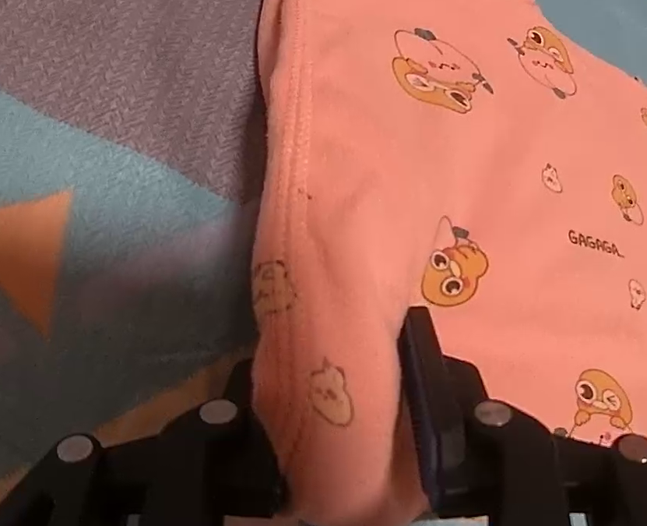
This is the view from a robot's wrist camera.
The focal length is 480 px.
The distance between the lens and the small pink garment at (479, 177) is 15.4 cm.
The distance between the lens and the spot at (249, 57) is 14.5 cm.
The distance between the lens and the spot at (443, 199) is 14.2 cm.
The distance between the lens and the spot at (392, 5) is 16.6 cm.
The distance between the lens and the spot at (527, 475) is 6.5 cm.
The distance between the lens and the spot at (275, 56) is 13.5 cm.
